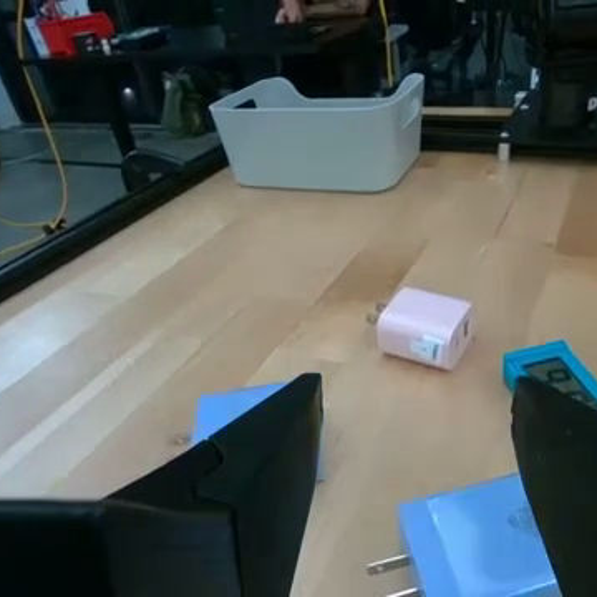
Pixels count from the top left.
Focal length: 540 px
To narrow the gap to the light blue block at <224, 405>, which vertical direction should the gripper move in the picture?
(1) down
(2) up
(1) down
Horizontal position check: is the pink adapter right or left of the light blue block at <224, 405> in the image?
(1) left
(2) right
(2) right
